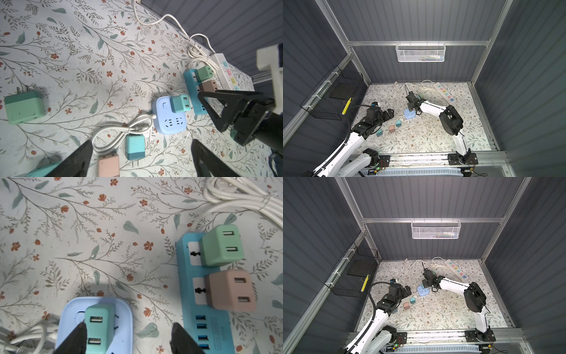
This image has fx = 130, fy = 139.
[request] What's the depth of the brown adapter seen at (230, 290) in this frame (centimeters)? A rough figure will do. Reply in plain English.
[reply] Estimated at 15 cm.
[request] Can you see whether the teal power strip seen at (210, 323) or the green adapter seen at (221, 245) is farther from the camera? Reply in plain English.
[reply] The teal power strip, by depth.
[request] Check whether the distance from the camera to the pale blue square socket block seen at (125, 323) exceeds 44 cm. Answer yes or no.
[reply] No
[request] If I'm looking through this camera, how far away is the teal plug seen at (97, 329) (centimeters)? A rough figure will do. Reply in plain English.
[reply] I'd estimate 13 cm.
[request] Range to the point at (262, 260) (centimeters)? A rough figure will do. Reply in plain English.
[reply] About 24 cm.
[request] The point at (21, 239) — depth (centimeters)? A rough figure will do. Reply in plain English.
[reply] I'd say 22 cm.
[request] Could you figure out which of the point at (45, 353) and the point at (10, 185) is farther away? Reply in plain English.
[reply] My answer is the point at (10, 185).
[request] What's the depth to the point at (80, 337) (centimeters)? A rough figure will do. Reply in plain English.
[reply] Approximately 8 cm.
